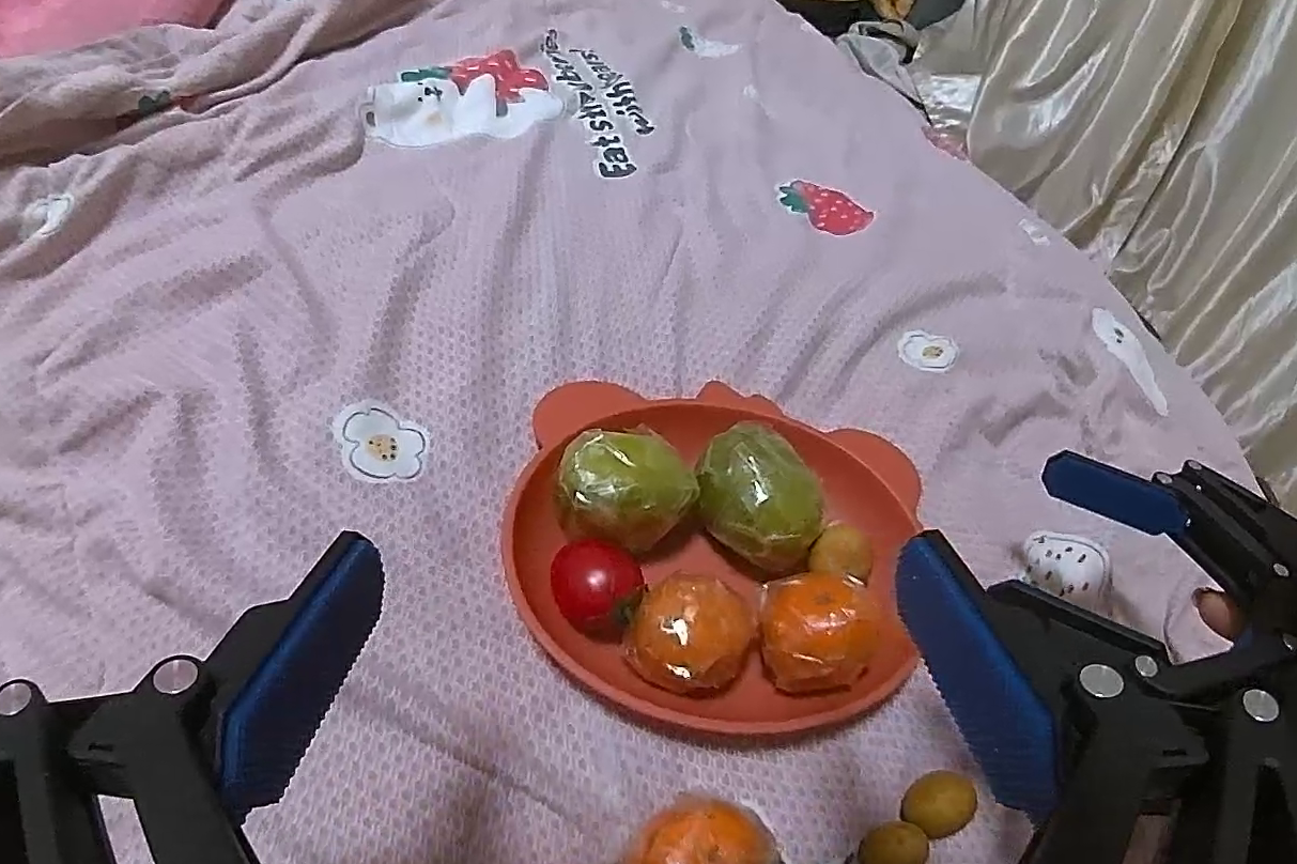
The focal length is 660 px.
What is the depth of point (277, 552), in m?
0.19
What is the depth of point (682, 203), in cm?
37.6
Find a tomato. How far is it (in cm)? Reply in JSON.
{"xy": [597, 586], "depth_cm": 19.9}
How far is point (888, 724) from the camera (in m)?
0.20
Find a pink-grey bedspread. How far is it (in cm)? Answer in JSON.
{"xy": [317, 281], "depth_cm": 26.4}
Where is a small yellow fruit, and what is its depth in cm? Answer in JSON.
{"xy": [843, 551], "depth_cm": 22.5}
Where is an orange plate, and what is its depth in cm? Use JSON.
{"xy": [530, 570], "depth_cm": 20.5}
